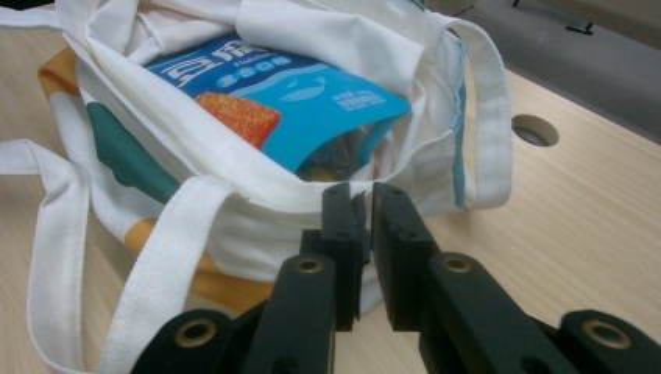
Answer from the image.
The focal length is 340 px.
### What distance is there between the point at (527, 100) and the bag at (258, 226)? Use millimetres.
As the crow flies, the point at (527, 100) to the bag at (258, 226) is 358 mm.

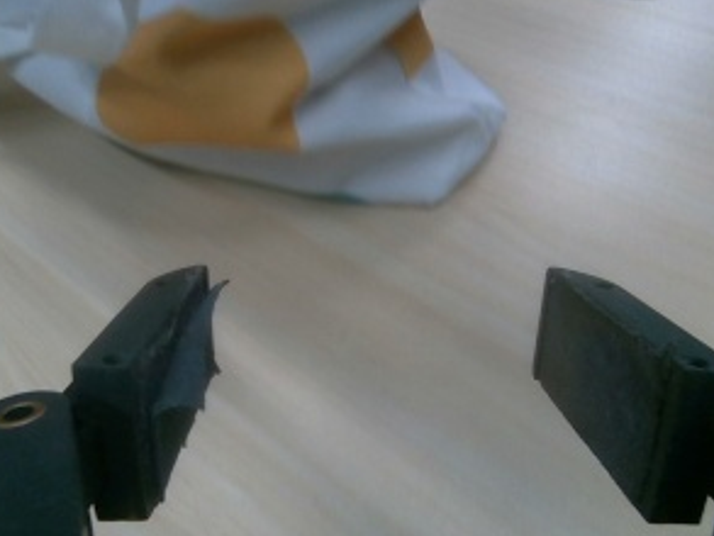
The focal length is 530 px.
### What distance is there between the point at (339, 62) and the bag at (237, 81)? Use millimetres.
As the crow flies, the point at (339, 62) to the bag at (237, 81) is 37 mm.

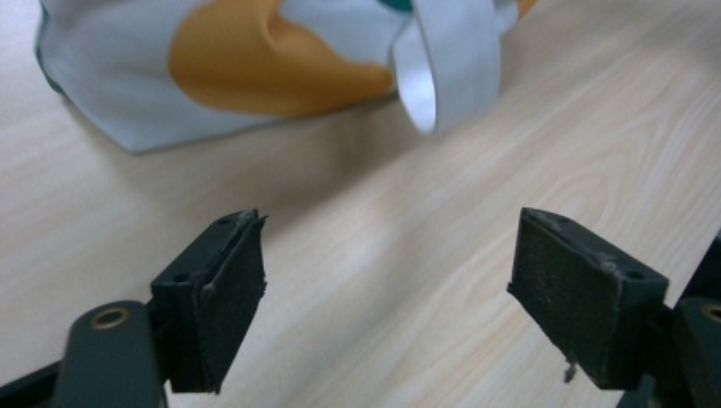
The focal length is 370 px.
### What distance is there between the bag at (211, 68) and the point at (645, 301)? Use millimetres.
As the crow flies, the bag at (211, 68) to the point at (645, 301) is 164 mm.

